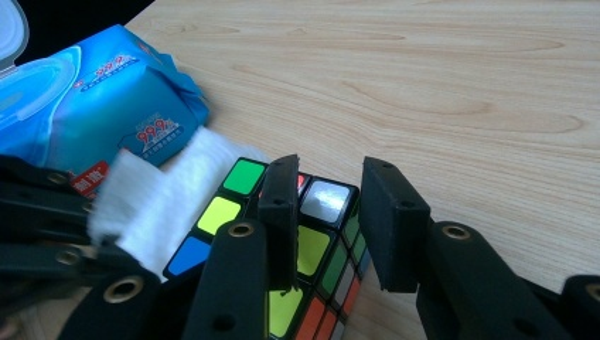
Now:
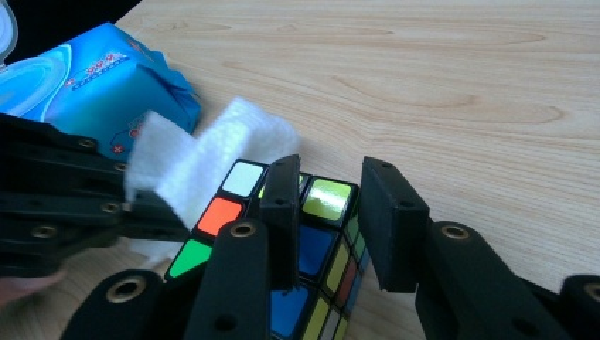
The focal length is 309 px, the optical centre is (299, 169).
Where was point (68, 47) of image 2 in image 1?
[78, 48]
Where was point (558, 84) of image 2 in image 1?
[577, 92]
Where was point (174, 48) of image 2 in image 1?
[183, 51]
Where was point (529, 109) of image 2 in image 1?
[547, 118]
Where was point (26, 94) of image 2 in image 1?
[35, 95]
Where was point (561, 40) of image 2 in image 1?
[580, 47]
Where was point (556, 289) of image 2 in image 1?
hidden
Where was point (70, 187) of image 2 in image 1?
moved
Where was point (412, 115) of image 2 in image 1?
[425, 122]
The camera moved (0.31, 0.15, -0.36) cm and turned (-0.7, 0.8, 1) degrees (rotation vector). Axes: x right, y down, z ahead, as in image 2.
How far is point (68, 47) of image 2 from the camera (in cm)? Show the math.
In image 1: (78, 48)
Lens distortion: small
Corrected for the turn = (78, 48) rotated by (0.7, -0.8, -1) degrees = (68, 46)
Disparity in y = 46 - 47 = -1 px, too small to triangulate
Depth ~ 23.2 cm
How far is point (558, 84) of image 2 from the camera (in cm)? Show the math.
In image 1: (577, 92)
Lens distortion: small
Corrected for the turn = (577, 92) rotated by (0.7, -0.8, -1) degrees = (569, 84)
Disparity in x = 569 - 558 = 11 px
Pixels from centre = 569 - 299 = 270 px
Depth = (focal length * move right - pixels from centre * move ahead) / disparity = (309 * 0.31 - 270 * (-0.36)) / 11 = (95.79 - (-97.2)) / 11 = 192.99 / 11 = 17.5 cm
